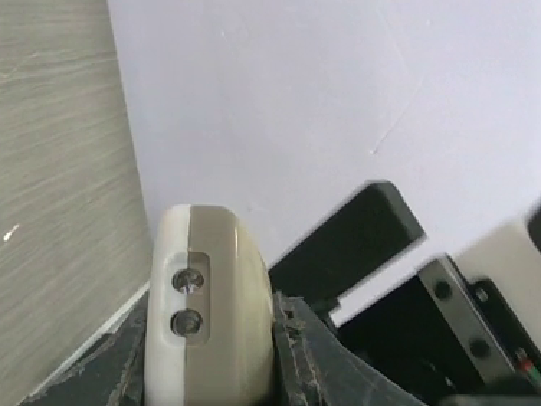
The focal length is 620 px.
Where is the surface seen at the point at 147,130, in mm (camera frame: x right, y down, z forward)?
(-171, -100, 853)

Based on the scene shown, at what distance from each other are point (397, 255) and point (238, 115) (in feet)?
2.172

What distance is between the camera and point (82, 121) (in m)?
0.702

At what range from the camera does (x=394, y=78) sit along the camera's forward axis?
0.777 meters

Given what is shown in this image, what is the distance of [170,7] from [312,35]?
0.188 meters

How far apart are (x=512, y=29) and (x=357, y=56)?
179 millimetres

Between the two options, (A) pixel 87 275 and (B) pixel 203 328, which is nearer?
(B) pixel 203 328

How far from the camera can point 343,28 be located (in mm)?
771

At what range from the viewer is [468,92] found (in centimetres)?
76.5

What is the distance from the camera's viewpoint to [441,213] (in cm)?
81.3

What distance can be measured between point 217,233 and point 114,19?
0.749 m

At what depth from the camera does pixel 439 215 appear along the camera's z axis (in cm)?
81.4

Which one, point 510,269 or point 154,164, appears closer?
point 510,269

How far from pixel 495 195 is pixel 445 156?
8.0cm

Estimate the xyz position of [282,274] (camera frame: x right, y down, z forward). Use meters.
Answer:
(0.004, 0.022, 0.195)

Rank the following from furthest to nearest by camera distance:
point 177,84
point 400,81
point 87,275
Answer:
point 177,84
point 400,81
point 87,275

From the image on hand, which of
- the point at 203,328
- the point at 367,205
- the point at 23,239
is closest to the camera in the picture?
the point at 203,328

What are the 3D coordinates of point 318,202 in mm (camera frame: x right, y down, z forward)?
(63, 0, 841)

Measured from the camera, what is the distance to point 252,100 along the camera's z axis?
2.683ft

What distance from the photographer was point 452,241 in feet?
2.694

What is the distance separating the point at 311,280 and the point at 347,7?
0.633 metres

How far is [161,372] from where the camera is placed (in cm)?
9.4
